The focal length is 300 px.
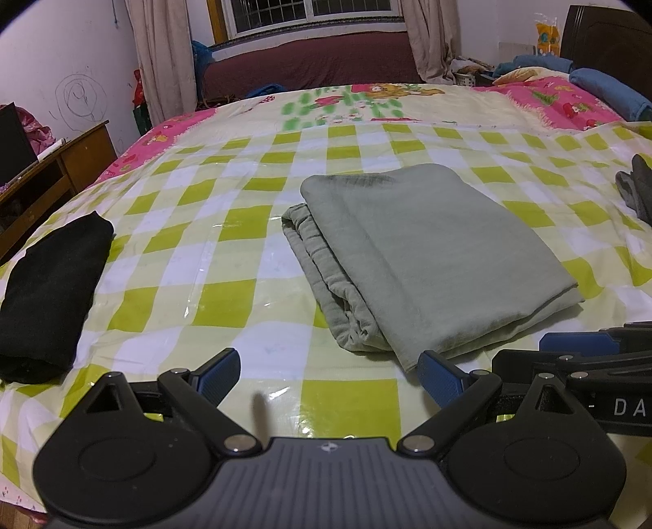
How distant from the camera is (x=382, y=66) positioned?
1.67 meters

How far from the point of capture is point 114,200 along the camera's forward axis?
48.0cm

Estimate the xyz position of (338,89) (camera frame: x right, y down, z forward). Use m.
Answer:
(0.034, -0.723, 0.972)

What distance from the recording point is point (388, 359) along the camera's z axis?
0.18 metres

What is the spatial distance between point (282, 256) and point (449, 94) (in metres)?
0.88

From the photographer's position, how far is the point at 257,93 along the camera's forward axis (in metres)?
1.57

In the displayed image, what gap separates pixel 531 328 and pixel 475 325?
64 millimetres

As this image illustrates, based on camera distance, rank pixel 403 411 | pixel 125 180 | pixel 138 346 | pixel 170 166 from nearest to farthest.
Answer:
pixel 403 411 < pixel 138 346 < pixel 170 166 < pixel 125 180

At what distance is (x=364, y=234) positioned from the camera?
0.23 m

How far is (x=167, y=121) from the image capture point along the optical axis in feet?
3.49

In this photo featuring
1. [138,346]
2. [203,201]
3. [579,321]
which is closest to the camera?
[579,321]

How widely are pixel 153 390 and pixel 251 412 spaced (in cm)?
9.7

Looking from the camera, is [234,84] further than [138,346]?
Yes

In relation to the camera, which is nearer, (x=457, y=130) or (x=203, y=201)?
(x=203, y=201)

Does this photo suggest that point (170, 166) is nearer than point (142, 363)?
No

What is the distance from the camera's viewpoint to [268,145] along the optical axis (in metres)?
0.54

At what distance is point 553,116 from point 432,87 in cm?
48.9

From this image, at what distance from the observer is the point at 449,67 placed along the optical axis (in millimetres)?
1649

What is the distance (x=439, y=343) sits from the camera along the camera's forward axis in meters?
0.16

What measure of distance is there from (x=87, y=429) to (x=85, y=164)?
156.0 centimetres

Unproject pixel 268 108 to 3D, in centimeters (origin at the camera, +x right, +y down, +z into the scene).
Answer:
(-19.8, -57.5, 86.9)

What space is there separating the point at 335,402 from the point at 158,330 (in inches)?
6.93

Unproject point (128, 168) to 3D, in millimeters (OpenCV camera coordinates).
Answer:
(-570, -327, 687)
